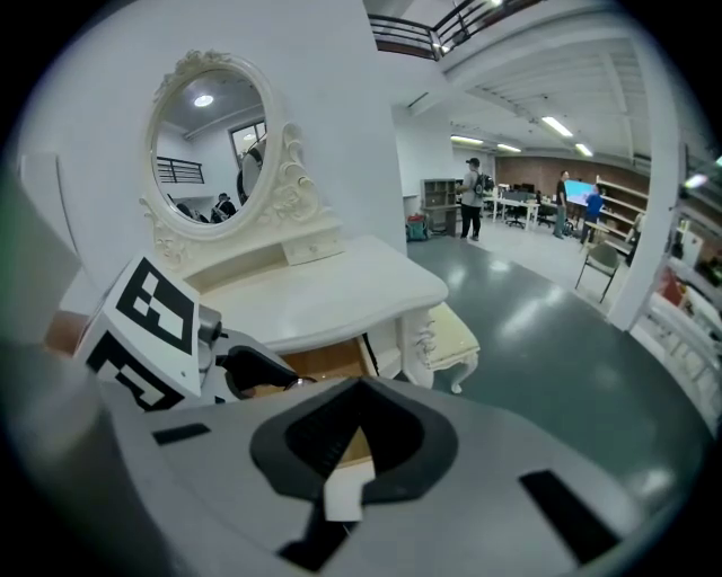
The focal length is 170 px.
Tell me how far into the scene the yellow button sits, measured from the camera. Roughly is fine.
no yellow button visible

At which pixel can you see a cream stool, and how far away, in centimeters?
(454, 335), 60 cm

